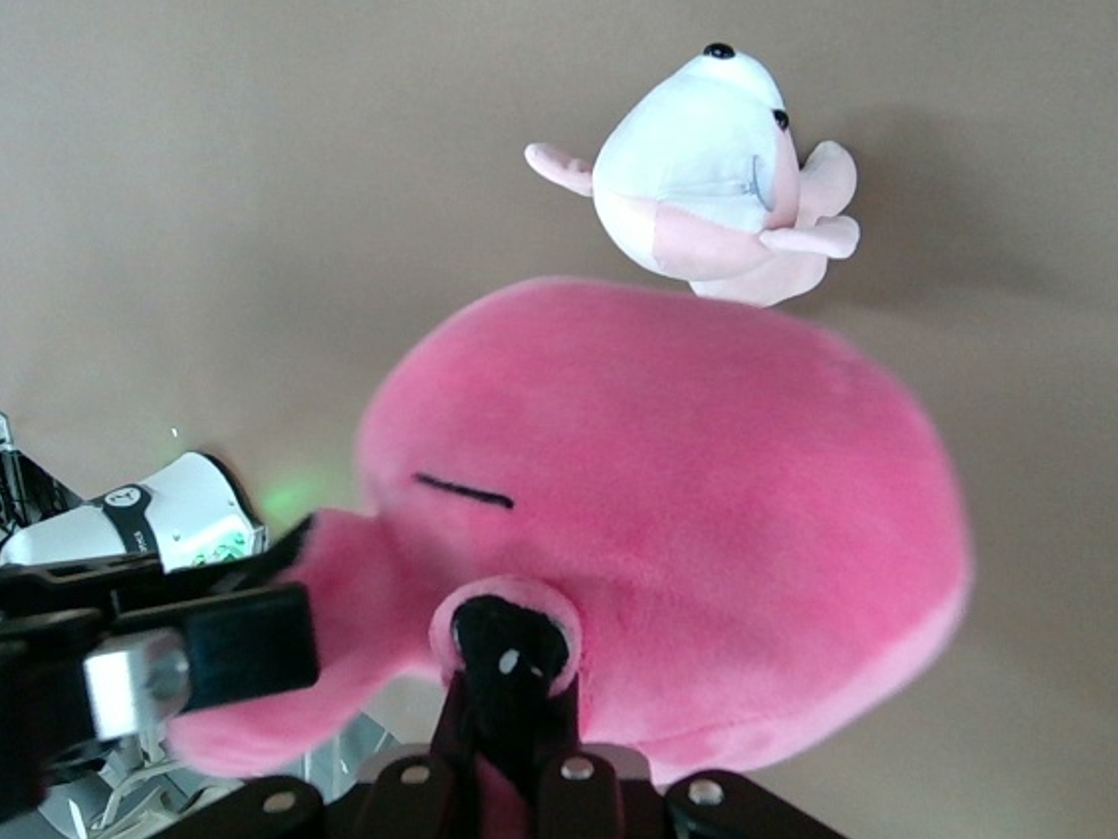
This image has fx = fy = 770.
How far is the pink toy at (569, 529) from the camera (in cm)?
15.7
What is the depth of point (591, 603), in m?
0.150
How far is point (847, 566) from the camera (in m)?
0.144
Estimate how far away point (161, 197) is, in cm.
88.0
